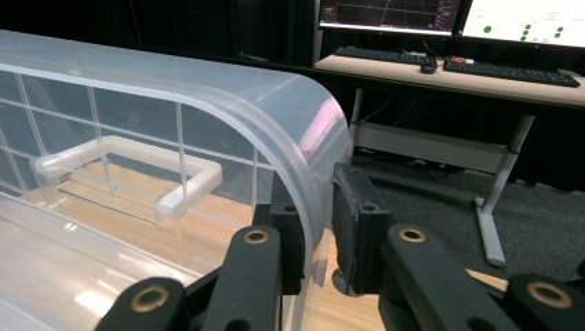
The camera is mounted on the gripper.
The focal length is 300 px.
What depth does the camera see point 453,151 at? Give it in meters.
Approximately 1.496 m.

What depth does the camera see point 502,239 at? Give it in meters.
Approximately 1.402 m.

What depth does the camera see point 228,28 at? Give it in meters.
Approximately 1.395 m.

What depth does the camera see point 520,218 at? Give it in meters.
Approximately 1.547 m.

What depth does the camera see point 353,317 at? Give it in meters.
Approximately 0.337 m.

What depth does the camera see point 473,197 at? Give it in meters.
Approximately 1.697 m.

